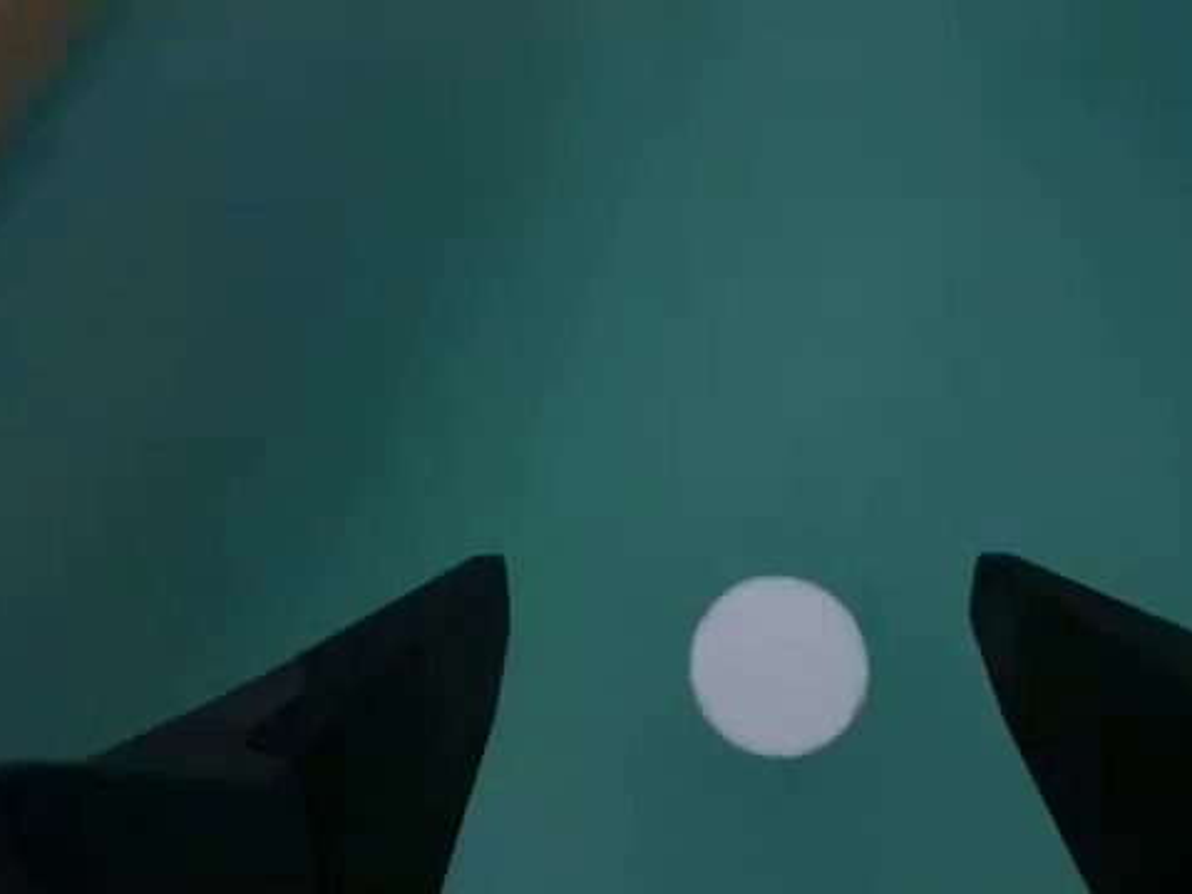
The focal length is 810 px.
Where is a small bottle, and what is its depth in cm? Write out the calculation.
Pixel: (781, 666)
Edges: (689, 668), (870, 668)
Apparent size = 870 - 689 = 181 px
Actual size ~ 3.3 cm
Depth = focal length * actual size / apparent size = 810 * 3.3 / 181 = 14.8 cm
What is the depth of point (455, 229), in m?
0.261
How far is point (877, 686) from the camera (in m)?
0.205
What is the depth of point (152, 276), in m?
0.275
